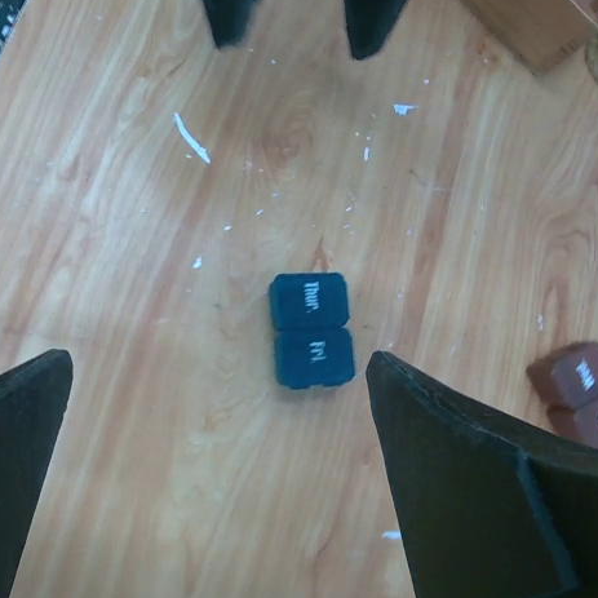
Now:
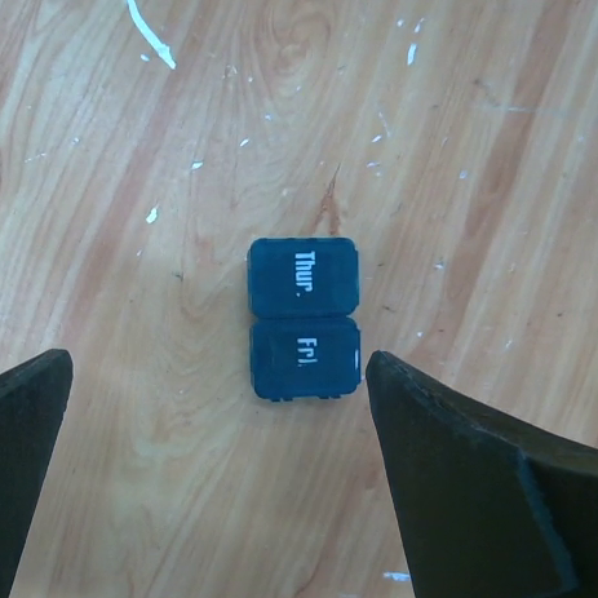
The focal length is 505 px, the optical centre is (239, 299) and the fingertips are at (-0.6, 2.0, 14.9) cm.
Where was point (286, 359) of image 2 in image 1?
[302, 358]
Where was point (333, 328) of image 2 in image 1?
[334, 335]
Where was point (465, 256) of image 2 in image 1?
[416, 288]
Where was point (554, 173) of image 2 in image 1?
[468, 231]
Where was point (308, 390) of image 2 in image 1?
[320, 380]
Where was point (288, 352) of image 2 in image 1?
[303, 353]
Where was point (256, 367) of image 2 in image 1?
[281, 366]
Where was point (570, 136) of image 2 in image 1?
[475, 206]
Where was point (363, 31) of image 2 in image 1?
[333, 139]
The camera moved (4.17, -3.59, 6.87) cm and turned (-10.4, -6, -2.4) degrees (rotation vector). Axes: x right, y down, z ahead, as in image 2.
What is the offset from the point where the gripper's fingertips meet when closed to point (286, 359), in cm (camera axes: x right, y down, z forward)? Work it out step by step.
Same point in image 1: (302, 358)
Lens distortion: small
Without the rotation = (302, 358) rotated by (10.4, 6, 2.4) degrees = (356, 270)
Parallax in y = 270 − 359 = -89 px
Pixels from centre = 270 − 299 = -29 px
Depth = (focal length × move down − pixels from centre × move ahead) ÷ parallax = (505 × (-3.59) − (-29) × 6.87) ÷ (-89) = (-1812.95 − (-199.23)) ÷ (-89) = -1613.72 ÷ (-89) = 18.1 cm
Right of the camera = (x − centre x) × depth ÷ focal length = (286 − 239) × 18.1 ÷ 505 = 1.7 cm
Down from the camera = (y − centre y) × depth ÷ focal length = (359 − 299) × 18.1 ÷ 505 = 2.2 cm
Offset = (right, down, depth) − fingertips = (1.7, 2.2, 18.1) − (-0.6, 2.0, 14.9) = (2.3, 0.2, 3.2) cm
Between the fingers? no
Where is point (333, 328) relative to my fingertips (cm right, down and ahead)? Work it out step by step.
Same point in image 1: (334, 335)
Lens distortion: small
Without the rotation = (334, 335) rotated by (10.4, 6, 2.4) degrees = (391, 248)
Parallax in y = 248 − 328 = -80 px
Pixels from centre = 248 − 299 = -51 px
Depth = (focal length × move down − pixels from centre × move ahead) ÷ parallax = (505 × (-3.59) − (-51) × 6.87) ÷ (-80) = (-1812.95 − (-350.37)) ÷ (-80) = -1462.58 ÷ (-80) = 18.3 cm
Right of the camera = (x − centre x) × depth ÷ focal length = (333 − 239) × 18.3 ÷ 505 = 3.4 cm
Down from the camera = (y − centre y) × depth ÷ focal length = (328 − 299) × 18.3 ÷ 505 = 1.1 cm
Offset = (right, down, depth) − fingertips = (3.4, 1.1, 18.3) − (-0.6, 2.0, 14.9) = (4.0, -0.9, 3.4) cm
Between the fingers? no
